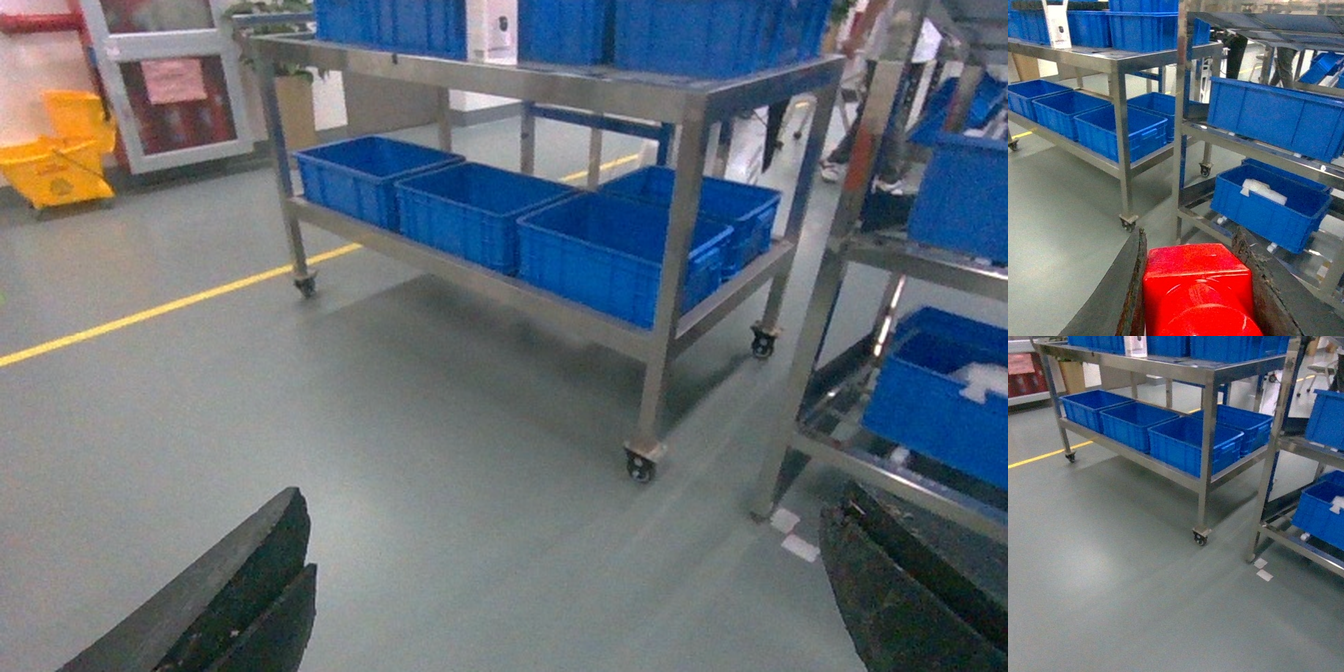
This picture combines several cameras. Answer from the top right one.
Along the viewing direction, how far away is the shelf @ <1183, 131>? 109.4cm
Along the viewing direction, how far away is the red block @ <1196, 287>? 7.6cm
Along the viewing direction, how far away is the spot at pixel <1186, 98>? 105.1cm
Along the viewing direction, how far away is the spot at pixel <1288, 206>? 135.5cm
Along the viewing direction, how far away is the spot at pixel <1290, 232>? 107.9cm
